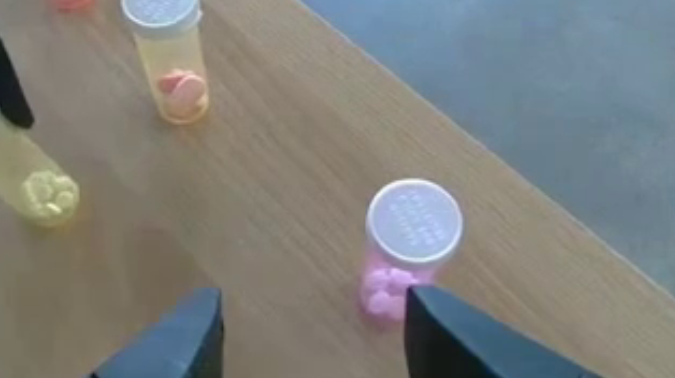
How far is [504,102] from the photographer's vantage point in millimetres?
1482

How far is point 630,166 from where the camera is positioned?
4.665 feet

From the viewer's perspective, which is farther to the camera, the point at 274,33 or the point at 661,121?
the point at 661,121

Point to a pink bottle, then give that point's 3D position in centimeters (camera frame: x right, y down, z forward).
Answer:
(409,243), at (1.9, 1.5, 19.7)

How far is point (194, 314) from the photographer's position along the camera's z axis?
90mm

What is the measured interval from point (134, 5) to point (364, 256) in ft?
0.399

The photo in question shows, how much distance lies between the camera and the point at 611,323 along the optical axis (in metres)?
0.254

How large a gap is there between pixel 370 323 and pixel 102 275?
100mm

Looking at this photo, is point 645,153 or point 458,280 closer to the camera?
point 458,280

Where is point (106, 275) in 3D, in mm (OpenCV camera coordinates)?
(-86, 32, 252)

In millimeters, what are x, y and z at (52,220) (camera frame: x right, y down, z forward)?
(-110, 12, 258)

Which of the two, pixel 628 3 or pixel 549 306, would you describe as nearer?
pixel 549 306

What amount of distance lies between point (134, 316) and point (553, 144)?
1294mm

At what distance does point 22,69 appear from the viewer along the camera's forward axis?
0.295 meters

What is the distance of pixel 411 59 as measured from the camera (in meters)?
1.523

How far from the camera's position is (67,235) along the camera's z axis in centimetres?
25.9

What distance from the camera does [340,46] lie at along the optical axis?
12.16 inches

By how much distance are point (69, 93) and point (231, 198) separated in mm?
88
